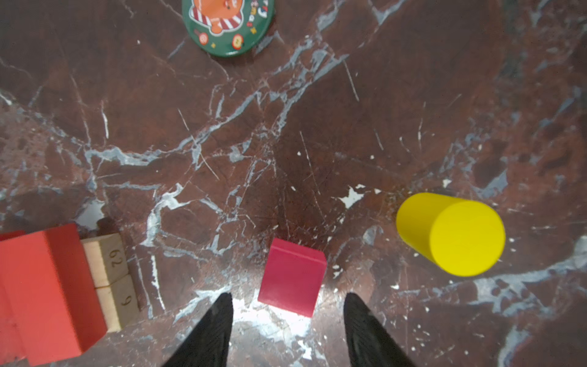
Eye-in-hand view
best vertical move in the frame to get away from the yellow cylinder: down
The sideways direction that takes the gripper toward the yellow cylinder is right.
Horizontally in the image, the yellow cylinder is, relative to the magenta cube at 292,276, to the right.
